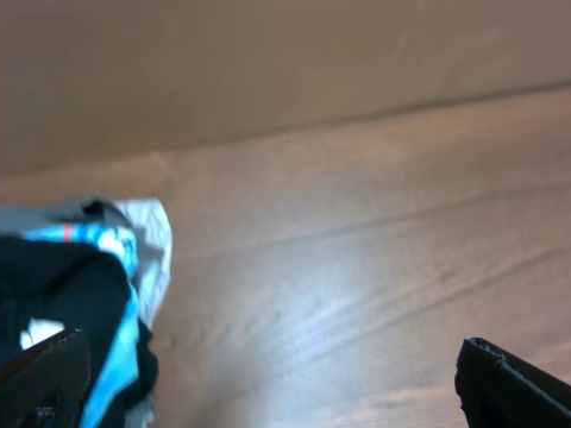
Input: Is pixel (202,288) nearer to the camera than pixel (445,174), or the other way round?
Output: pixel (202,288)
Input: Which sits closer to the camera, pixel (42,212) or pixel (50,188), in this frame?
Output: pixel (42,212)
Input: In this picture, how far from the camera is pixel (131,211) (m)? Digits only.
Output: 0.473
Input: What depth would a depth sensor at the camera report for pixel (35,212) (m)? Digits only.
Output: 0.437
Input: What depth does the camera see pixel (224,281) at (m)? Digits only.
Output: 0.484
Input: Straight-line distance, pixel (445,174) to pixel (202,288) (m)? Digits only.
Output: 0.384
